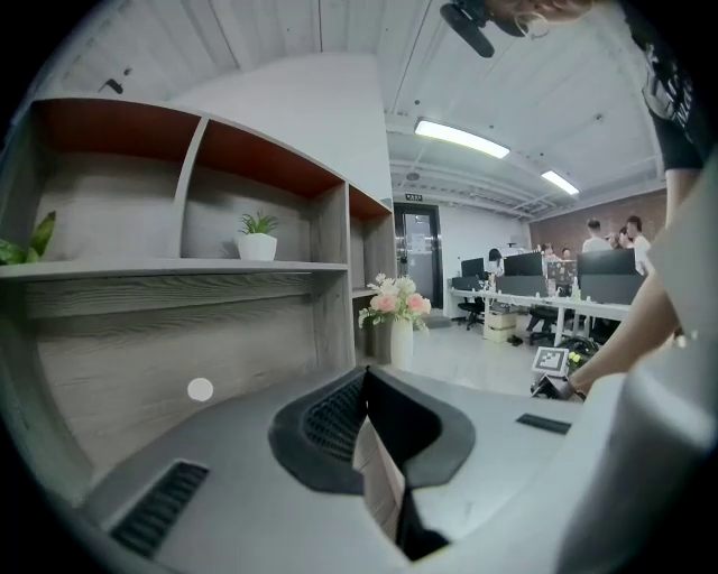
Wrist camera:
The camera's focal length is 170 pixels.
(1) dist the point at [341, 339] to the point at [309, 159], in m? Format: JSON
Solution: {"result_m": 0.40}
(2) Distance, the point at [413, 207] to the point at [489, 321], in m? Format: JSON
Solution: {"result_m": 2.73}
(3) How far does the point at [489, 321] lie from the point of view of this shot, in m? Format: JSON
Solution: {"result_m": 2.27}
(4) Could you estimate how far the point at [341, 339] is from the camera, in m? Format: JSON
Solution: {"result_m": 0.40}
(5) Does the point at [309, 159] sit beyond the 0.2m mark from the camera? Format: JSON
Solution: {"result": true}
(6) what is distance of the point at [505, 313] to the camera
(in m) Format: JSON
Solution: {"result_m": 2.07}
(7) distance the point at [472, 215] and the point at [505, 313]
(in m) Format: JSON
Solution: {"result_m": 2.56}
